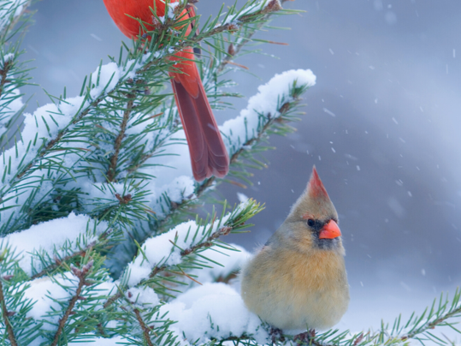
Q1. Judging by the image, how wide do you think the tan bird at (x=301, y=268) is, in centimeters?
A1. Around 7 centimetres.

Q2. So how far away from us is the tan bird at (x=301, y=268) in this picture, in centimeters?
A2. Around 63 centimetres.

